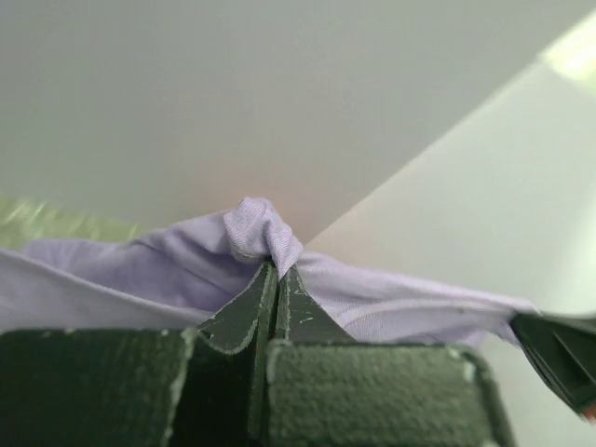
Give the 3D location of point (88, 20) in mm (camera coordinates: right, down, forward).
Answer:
(-276, -271, 476)

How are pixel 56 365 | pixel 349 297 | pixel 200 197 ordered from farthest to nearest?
pixel 200 197, pixel 349 297, pixel 56 365

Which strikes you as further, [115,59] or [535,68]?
[535,68]

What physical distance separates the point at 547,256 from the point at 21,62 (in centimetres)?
95.8

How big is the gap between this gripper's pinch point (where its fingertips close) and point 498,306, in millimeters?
211

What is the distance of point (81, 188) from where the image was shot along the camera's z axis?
0.681 m

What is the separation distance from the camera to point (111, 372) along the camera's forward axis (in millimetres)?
32

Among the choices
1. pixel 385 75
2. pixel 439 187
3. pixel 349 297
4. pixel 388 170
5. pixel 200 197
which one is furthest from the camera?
pixel 388 170

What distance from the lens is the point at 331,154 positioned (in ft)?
2.790

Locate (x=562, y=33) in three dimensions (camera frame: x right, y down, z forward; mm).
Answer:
(591, -426, 800)

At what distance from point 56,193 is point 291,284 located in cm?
71.4

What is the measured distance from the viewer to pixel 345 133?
813 mm

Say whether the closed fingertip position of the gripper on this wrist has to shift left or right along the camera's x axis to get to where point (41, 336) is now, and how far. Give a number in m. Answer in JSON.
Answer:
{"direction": "left", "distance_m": 0.018}

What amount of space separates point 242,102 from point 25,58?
0.318 m

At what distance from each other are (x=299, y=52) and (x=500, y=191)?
0.544 m

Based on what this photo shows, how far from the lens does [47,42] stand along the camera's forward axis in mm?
480

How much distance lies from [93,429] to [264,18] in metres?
0.623

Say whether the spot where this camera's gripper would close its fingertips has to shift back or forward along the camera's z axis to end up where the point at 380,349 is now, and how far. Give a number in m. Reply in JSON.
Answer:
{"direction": "back", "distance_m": 0.116}

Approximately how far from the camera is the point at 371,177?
98.2 centimetres

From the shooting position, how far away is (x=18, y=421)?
3.0cm

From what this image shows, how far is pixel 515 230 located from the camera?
782 mm

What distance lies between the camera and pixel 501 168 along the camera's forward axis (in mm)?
829

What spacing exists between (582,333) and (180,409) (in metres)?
0.368

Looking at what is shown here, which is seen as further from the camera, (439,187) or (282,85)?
(439,187)

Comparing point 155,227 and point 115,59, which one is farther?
point 155,227

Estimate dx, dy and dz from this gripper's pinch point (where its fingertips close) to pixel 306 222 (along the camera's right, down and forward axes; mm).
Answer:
(35, -28, 896)

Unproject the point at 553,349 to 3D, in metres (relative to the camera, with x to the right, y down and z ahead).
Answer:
(0.216, 0.104, 0.303)
